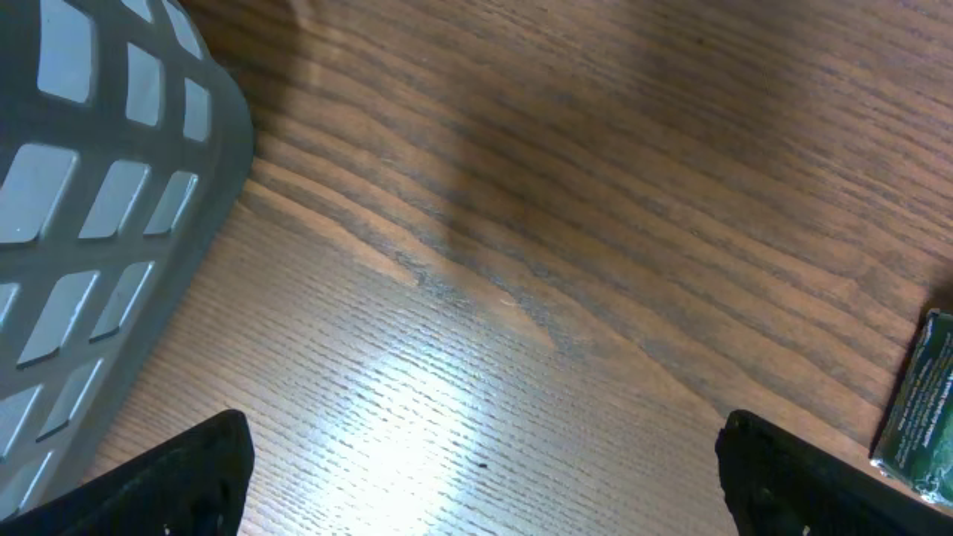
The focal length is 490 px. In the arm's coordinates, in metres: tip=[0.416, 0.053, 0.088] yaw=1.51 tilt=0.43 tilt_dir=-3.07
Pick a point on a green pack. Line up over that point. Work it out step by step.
Green pack: pixel (912, 459)
Where the gripper would land: (494, 346)
Gap right in the image ~ 0.150 m
Gap up in the image ~ -0.036 m
Image right, in the arm's axes = (cos(yaw), sin(yaw)) = (cos(1.51), sin(1.51)) = (0.061, 0.998)
Image up, in the arm's axes = (-sin(yaw), cos(yaw)) = (-0.998, 0.061)
Move = gap right * image right + gap up * image up = 0.150 * (0.061, 0.998) + (-0.036) * (-0.998, 0.061) = (0.045, 0.148) m
New position = tip + move = (0.416, 0.053) + (0.045, 0.148) = (0.461, 0.201) m
Length of the move = sqrt(0.045**2 + 0.148**2) = 0.155 m
Lined up before moving (within 0.02 m)? 0.155 >= 0.02, so no
